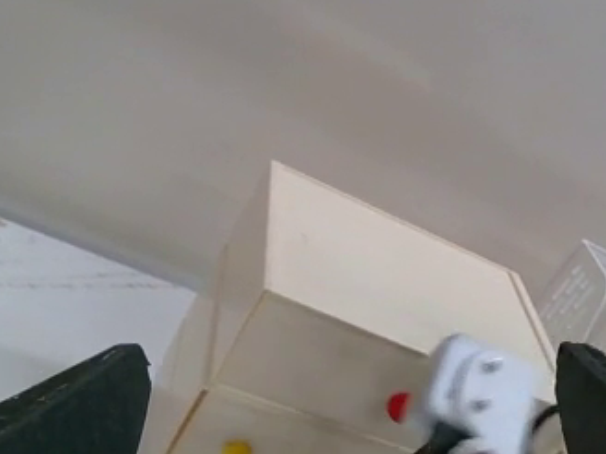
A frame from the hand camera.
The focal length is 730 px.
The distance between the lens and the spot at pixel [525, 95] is 0.715 m.
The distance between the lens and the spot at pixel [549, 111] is 0.723 m.
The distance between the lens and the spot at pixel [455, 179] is 0.758 m.
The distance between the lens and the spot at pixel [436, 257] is 0.539 m.
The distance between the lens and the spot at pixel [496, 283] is 0.554 m.
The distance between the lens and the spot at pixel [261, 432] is 0.445 m.
